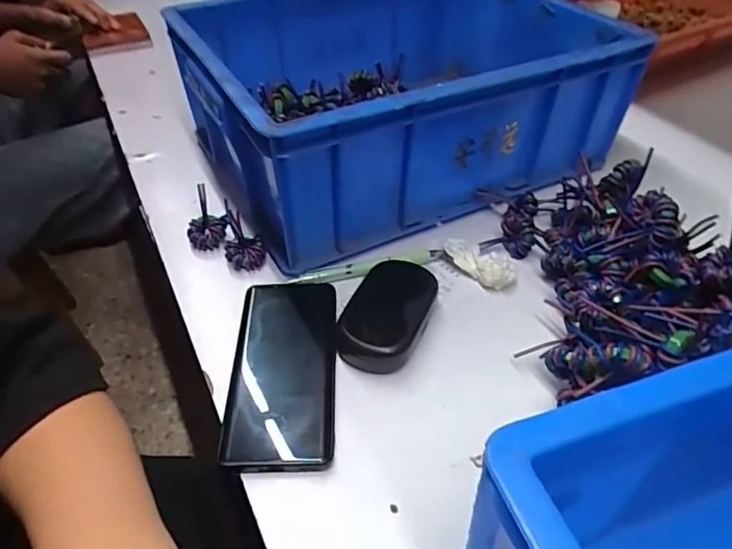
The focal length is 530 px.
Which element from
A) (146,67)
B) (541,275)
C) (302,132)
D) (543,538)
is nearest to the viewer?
(543,538)

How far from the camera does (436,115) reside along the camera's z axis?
43.8cm

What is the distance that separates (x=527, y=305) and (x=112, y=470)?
1.068 feet

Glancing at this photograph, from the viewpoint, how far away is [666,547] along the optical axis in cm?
29.7

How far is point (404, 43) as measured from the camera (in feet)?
2.309

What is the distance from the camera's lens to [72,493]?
253 millimetres

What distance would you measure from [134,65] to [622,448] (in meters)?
0.799

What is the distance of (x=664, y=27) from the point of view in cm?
86.5

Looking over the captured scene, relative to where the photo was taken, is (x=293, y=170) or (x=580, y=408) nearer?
(x=580, y=408)

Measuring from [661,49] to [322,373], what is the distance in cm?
72.2

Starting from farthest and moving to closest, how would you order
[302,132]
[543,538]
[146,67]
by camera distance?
[146,67]
[302,132]
[543,538]

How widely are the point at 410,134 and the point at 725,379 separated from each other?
28.8 cm

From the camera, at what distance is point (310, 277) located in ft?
1.515

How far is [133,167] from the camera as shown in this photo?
0.608m

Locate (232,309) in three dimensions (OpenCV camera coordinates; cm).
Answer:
(-12.8, 3.3, 51.2)

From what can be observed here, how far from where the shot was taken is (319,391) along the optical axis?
0.395 metres

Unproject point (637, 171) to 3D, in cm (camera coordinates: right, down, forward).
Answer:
(23.9, -9.1, 46.9)

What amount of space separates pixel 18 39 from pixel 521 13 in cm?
71.9

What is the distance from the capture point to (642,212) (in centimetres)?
44.7

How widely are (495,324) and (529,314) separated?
0.029m

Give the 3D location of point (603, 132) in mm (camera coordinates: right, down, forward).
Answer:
(256, -154, 576)

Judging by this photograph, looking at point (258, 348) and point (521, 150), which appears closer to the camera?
point (258, 348)
